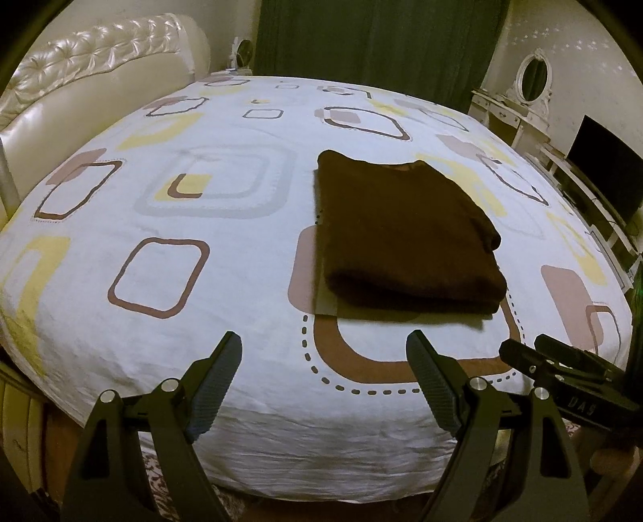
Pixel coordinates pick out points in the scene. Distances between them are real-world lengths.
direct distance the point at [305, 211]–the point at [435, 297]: 180 mm
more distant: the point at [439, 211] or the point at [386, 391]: the point at [439, 211]
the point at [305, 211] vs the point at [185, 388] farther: the point at [305, 211]
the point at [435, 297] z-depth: 215 mm
